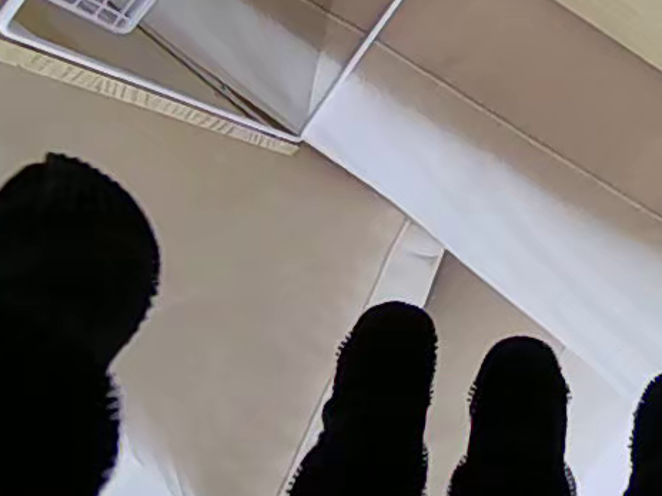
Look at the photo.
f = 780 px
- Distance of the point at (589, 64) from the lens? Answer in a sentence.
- I'd estimate 42.9 centimeters.
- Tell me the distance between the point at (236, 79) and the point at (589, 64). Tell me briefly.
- Straight line: 23.5 centimeters.
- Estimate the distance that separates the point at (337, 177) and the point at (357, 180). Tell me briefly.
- Looks like 1.4 centimeters.
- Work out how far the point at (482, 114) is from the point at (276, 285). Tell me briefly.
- About 17.4 centimeters.
